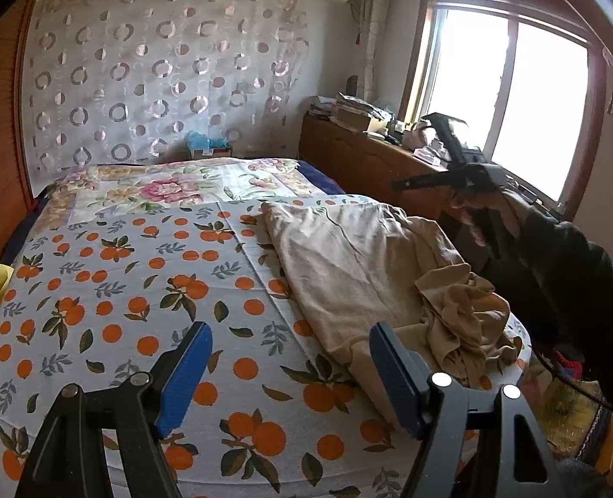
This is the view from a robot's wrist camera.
Question: What's the depth of the surface at (115, 67) in this frame?
A: 703 millimetres B: 450 millimetres C: 1716 millimetres D: 1099 millimetres
Answer: D

Question: How far apart, point to point, are the surface at (152, 89) and the surface at (179, 381)?
A: 557 millimetres B: 1308 millimetres C: 853 millimetres D: 2005 millimetres
Answer: D

Question: Let me know the depth of the surface at (480, 344).
A: 220 millimetres B: 111 millimetres
Answer: A

